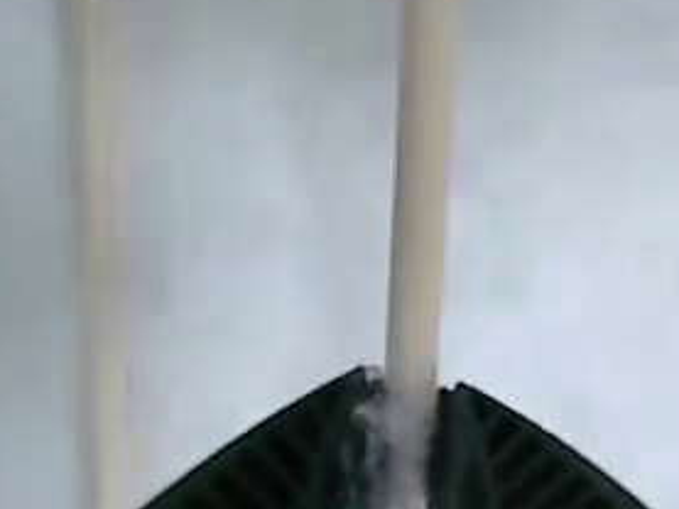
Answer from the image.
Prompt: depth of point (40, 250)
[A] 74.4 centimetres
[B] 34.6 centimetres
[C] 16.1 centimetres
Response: C

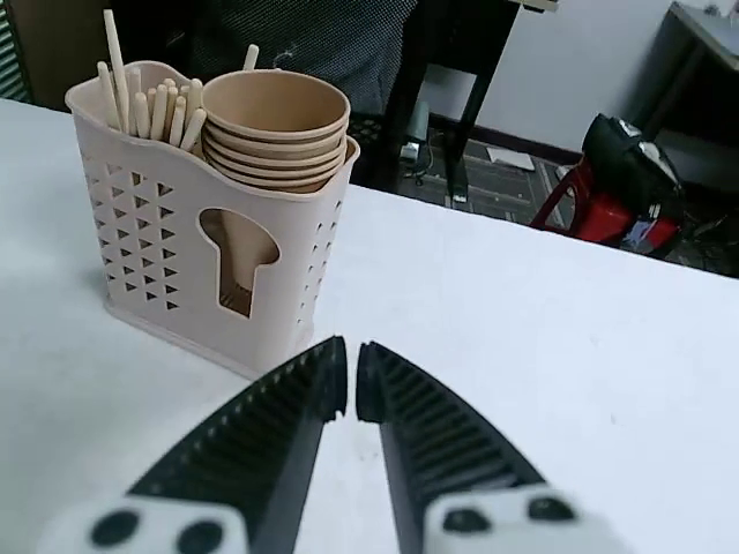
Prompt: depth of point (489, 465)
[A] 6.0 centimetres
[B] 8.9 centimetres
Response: B

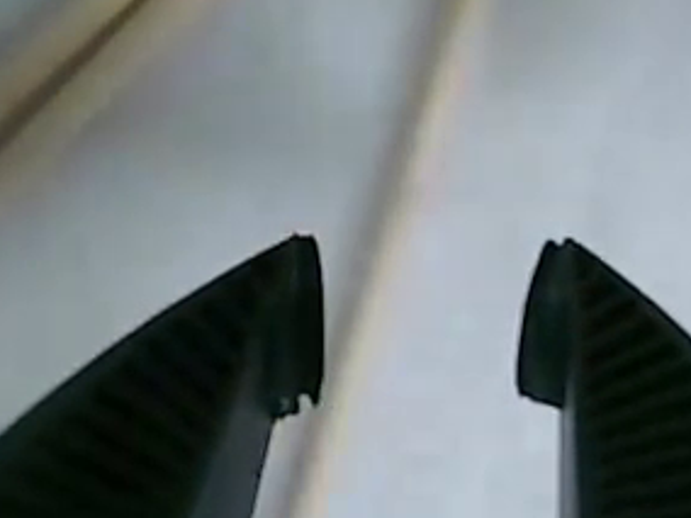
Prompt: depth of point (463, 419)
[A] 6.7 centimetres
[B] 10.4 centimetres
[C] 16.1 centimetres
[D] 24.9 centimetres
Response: C

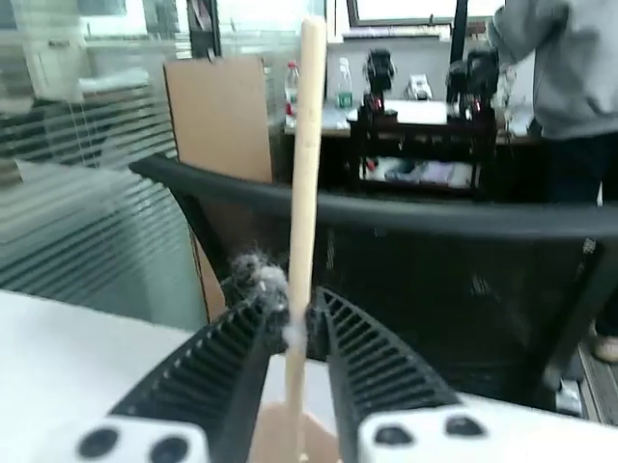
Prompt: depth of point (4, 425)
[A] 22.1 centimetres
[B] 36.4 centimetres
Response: B

